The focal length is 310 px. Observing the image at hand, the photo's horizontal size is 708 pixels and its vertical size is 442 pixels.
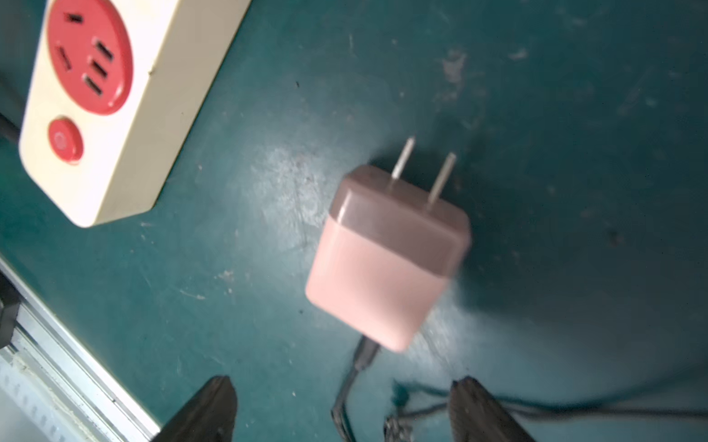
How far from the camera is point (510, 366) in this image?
11.9cm

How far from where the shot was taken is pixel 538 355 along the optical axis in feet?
0.377

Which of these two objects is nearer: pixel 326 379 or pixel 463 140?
pixel 463 140

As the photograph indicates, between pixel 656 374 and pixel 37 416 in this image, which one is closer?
pixel 656 374

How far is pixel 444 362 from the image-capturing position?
126 mm

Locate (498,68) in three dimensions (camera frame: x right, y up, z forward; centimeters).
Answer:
(4.3, 4.3, 9.6)

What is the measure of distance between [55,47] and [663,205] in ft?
0.656

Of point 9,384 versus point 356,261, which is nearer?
point 356,261

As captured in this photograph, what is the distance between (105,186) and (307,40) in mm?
95

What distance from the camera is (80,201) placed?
0.121 metres

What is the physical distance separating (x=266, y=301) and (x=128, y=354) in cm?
11.9

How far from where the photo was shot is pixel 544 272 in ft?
0.352

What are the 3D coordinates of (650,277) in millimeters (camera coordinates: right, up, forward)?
(91, -16, 100)

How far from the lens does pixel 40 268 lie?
0.189 meters

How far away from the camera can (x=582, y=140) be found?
9.5 cm

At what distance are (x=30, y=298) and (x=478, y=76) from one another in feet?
0.990

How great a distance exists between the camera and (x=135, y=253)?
0.526 ft

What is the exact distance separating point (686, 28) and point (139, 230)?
0.217m

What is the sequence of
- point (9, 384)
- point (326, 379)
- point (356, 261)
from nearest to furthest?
point (356, 261) → point (326, 379) → point (9, 384)

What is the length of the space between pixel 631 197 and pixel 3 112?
29.1 centimetres

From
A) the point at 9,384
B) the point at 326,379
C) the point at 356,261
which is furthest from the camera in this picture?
the point at 9,384

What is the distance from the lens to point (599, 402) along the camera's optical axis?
11.4 cm

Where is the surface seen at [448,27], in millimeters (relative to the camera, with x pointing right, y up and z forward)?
(29, 56, 97)
